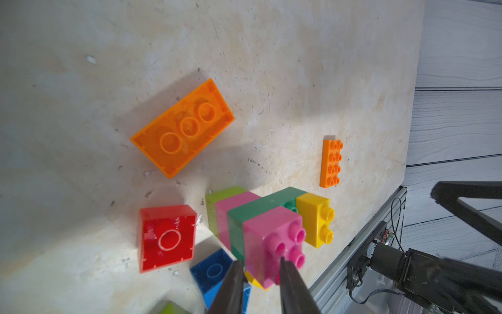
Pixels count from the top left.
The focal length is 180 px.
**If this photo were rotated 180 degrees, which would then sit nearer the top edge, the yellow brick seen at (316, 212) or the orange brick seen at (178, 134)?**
the yellow brick

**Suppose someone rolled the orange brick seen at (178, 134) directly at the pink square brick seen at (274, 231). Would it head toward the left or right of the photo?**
right

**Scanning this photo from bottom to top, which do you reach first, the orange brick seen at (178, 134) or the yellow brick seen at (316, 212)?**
the yellow brick

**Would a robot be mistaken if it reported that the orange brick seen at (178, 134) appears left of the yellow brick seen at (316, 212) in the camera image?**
no

